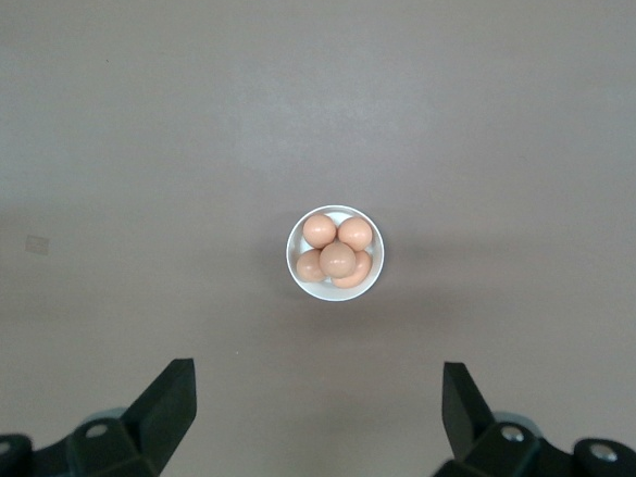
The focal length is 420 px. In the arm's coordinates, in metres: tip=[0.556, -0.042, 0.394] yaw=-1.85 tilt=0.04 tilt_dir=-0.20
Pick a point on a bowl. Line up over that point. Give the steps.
Bowl: pixel (335, 254)
Going straight down, the gripper lands at: (339, 244)
Error right in the picture ≈ -0.005 m
Error up in the picture ≈ -0.011 m
Picture right, in the arm's axes = (cos(yaw), sin(yaw)) = (cos(-1.85), sin(-1.85)) = (-0.276, -0.961)
Picture up, in the arm's axes = (-sin(yaw), cos(yaw)) = (0.961, -0.276)
Move = error right · picture right + error up · picture up = -0.005 · (-0.276, -0.961) + (-0.011) · (0.961, -0.276) = (-0.009, 0.008) m
New position = tip + move = (0.556, -0.042) + (-0.009, 0.008) = (0.547, -0.034) m
Length of the move = √((-0.009)² + 0.008²) = 0.012 m
Lined up before moving (within 0.02 m)? 0.012 < 0.02, so yes
